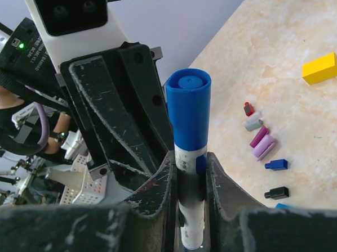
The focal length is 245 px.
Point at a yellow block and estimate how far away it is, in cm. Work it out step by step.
Location: (322, 68)
Edge pixels: (317, 58), (325, 79)
Apparent span = sqrt((325 - 317)^2 + (79 - 58)^2) = 22 px
Physical span ≈ 3.4 cm
Distance = focal length * physical span / apparent span = 245 * 3.4 / 22 = 37.9 cm
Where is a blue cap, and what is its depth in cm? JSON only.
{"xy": [188, 106], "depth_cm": 8.7}
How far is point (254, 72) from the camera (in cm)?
51.7
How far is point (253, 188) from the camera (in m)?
0.387
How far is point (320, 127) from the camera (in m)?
0.343
